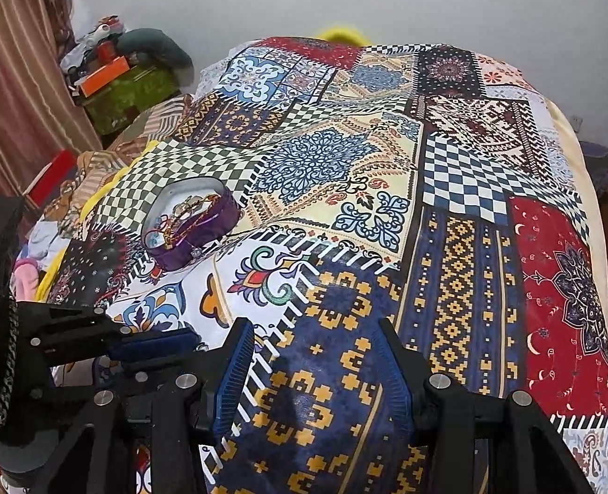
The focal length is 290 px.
Depth-wise, the spot at (341, 88) exceeds the spot at (276, 371) by 37 cm.
The camera sees the spot at (458, 396) at a depth of 6 cm.
Measured in 3D, the distance from the spot at (234, 159) to the spot at (154, 409) is 33 cm.
The range from the camera to the spot at (314, 98) is 49 cm.
